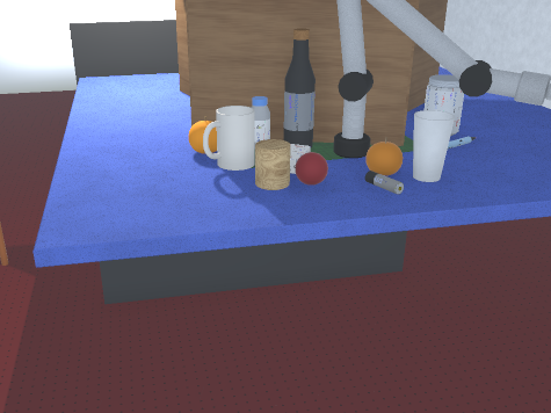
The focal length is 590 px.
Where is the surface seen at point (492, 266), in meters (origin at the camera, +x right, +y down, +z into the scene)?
(0.894, 0.247, 2.505)

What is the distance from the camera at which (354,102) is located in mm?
1129

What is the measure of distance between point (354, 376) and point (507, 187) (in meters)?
1.002

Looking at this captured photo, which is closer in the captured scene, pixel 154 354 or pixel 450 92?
pixel 450 92

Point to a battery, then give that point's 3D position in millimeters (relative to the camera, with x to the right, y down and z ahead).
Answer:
[384,182], at (182, -40, 1008)

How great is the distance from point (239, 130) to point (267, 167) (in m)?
0.113

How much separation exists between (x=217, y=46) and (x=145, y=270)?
1.177m

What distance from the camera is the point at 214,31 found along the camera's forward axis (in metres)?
1.191

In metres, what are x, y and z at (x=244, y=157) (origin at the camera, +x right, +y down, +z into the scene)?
(-0.058, -0.091, 1.090)

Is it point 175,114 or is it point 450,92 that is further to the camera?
point 175,114

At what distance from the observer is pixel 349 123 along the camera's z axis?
3.766 ft

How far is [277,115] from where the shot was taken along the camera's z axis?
1.243 m

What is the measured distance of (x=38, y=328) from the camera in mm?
2036

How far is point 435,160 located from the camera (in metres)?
1.034

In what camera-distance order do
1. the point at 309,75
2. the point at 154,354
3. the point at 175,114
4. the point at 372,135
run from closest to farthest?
the point at 309,75, the point at 372,135, the point at 175,114, the point at 154,354

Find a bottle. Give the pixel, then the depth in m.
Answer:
[261, 118], 1.182 m

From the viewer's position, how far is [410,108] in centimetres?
147.6

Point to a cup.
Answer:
(430, 143)

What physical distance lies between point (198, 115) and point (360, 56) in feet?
1.208

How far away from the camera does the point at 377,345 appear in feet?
6.562

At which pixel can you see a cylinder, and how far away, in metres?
(273,164), 0.991 metres
